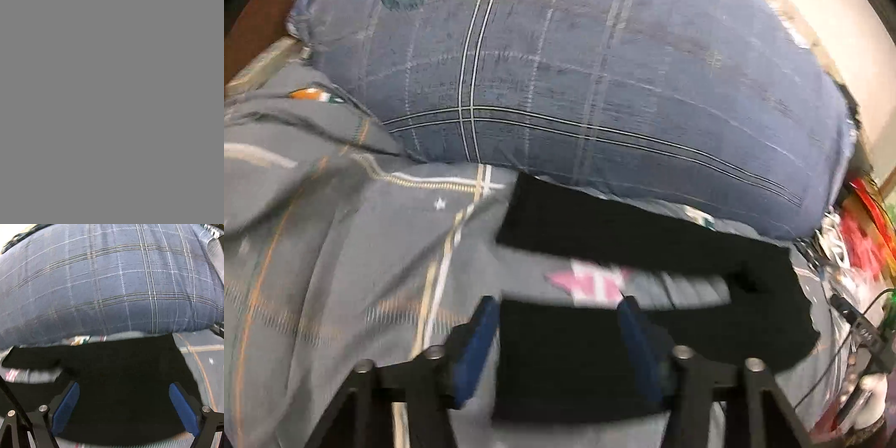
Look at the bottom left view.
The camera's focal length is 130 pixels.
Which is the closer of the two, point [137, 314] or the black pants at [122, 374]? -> the black pants at [122, 374]
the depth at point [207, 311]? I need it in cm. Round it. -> around 34 cm
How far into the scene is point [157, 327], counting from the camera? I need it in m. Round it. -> around 0.38 m
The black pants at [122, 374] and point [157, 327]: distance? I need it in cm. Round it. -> around 23 cm
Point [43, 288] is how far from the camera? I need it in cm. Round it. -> around 35 cm
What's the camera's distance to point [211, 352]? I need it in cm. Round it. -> around 26 cm
